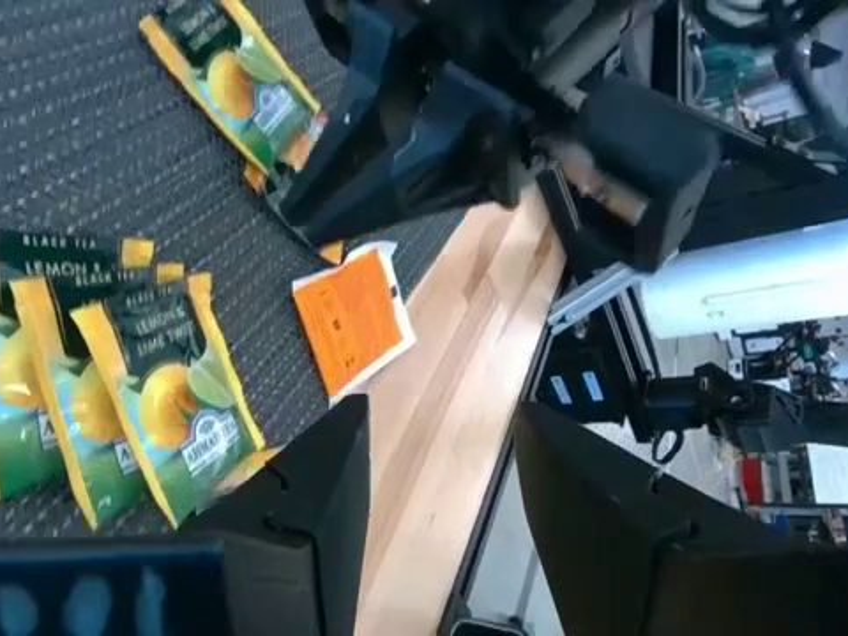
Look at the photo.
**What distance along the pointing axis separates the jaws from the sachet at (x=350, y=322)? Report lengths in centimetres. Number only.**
17.7

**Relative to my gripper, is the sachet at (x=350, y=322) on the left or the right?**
left

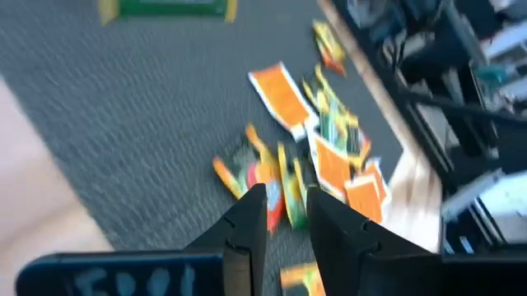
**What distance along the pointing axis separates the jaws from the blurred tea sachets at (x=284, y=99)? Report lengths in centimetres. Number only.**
20.4

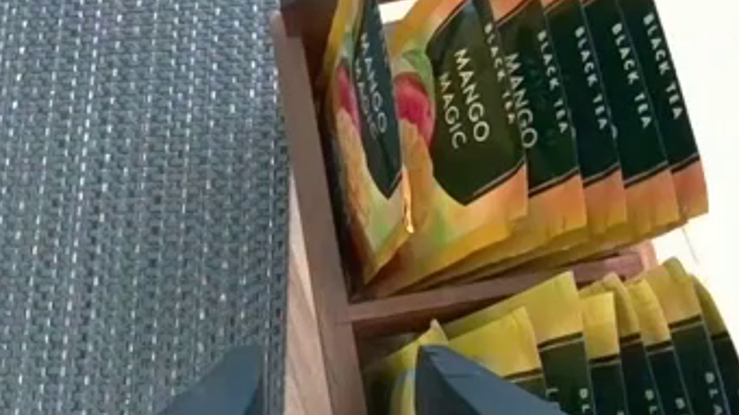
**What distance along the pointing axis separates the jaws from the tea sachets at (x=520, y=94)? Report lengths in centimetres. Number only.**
6.0

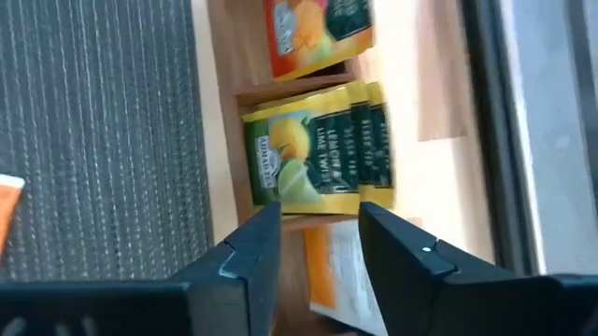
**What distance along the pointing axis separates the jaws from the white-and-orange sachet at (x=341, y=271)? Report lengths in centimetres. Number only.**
5.6

